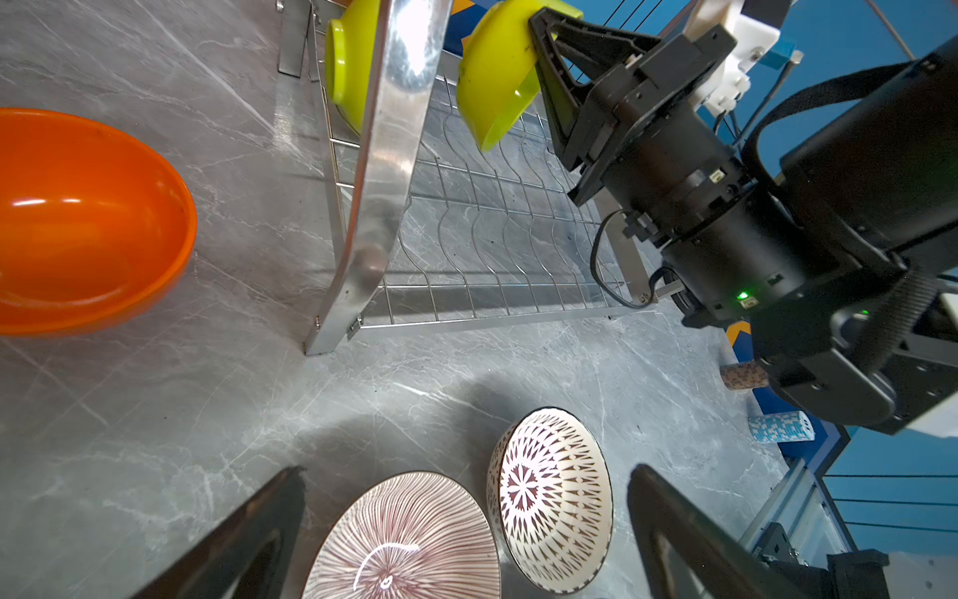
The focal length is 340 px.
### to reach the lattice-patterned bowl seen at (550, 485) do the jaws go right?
yes

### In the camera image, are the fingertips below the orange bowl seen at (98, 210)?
yes

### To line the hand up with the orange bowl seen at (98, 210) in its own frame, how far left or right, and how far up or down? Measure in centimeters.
left by 21.0 cm, up by 4.2 cm

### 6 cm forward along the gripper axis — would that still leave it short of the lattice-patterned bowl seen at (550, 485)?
yes

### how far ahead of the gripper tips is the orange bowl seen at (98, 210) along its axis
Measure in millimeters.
127 mm

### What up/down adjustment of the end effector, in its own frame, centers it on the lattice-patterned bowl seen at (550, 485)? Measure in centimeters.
down by 18.6 cm

